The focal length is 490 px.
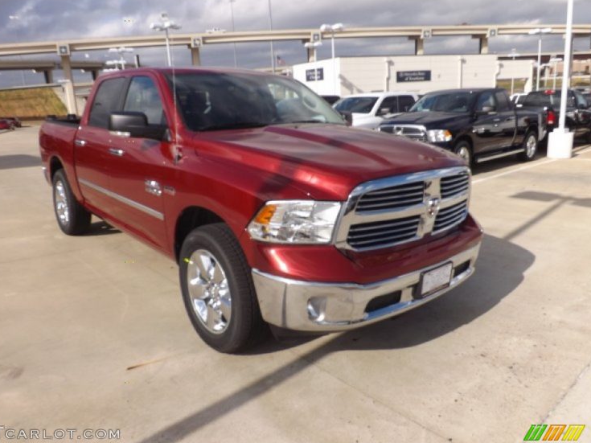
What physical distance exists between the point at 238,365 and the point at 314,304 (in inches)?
31.6

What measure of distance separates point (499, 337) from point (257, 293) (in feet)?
5.92

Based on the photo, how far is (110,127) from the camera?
3.46 metres

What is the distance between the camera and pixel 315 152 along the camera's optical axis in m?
3.06

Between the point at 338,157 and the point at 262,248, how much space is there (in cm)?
74

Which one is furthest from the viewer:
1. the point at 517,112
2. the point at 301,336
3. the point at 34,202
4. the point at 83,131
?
the point at 517,112

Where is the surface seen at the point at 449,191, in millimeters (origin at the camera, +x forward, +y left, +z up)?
(3309, -1043, 201)

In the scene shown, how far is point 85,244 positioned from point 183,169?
306 cm

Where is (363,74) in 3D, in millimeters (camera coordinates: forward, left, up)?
(43845, -6134, 13227)

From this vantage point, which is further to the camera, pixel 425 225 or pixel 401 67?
pixel 401 67

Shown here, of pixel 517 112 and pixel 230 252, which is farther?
pixel 517 112

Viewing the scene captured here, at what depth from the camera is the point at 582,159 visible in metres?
11.6

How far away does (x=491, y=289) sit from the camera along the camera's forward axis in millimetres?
4236

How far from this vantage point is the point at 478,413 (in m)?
2.64

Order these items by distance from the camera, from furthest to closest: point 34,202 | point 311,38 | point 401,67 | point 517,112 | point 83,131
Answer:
point 311,38 → point 401,67 → point 517,112 → point 34,202 → point 83,131

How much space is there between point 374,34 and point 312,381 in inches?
2897

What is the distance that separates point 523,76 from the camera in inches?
2328

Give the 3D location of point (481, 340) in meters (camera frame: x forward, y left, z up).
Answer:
(3.39, -1.28, -0.82)

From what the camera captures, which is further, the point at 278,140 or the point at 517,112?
the point at 517,112

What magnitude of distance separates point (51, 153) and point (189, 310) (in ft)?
12.4

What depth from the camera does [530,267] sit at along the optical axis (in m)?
4.72

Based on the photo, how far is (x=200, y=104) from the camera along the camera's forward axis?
12.3 ft

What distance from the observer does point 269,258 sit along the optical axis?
268 centimetres
